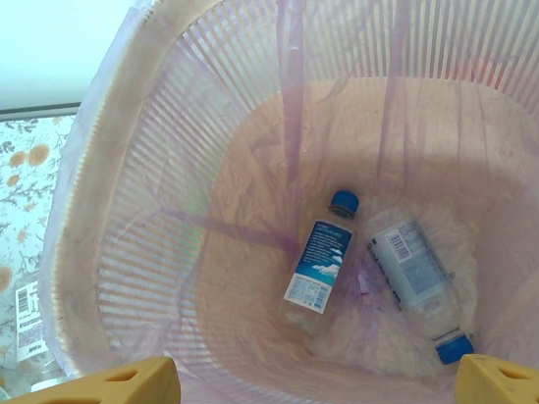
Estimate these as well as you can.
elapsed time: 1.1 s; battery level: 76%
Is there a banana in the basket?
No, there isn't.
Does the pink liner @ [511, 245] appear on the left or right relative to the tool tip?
For alignment with the pink liner @ [511, 245], the direction of travel is right.
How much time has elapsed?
The elapsed time is 1.1 s.
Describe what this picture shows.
A camera looks down into a basket lined with a thin, see-through bag, with two blue-capped plastic bottles lying at the bottom.
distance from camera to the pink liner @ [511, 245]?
The estimated depth of the pink liner @ [511, 245] from the camera is 31 centimeters.
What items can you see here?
Two plastic bottles, a lined basket, patterned floral surface, yellow gripper tips
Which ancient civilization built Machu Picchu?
The Inca
